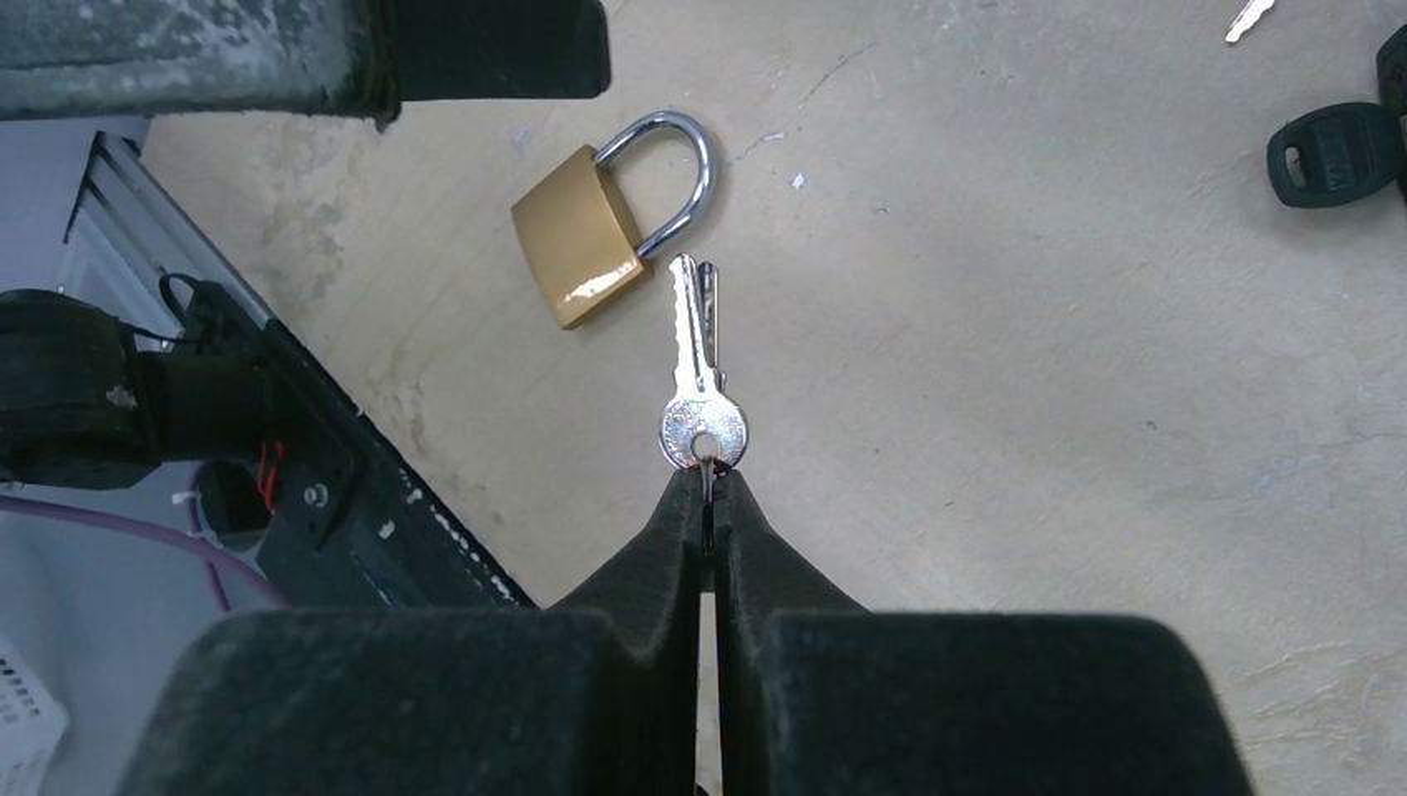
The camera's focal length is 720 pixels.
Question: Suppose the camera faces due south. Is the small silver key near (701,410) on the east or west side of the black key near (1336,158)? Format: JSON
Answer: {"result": "east"}

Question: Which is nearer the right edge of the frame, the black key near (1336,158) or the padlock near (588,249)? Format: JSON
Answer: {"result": "the black key"}

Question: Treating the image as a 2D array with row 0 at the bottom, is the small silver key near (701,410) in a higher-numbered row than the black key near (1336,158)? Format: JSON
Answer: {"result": "no"}

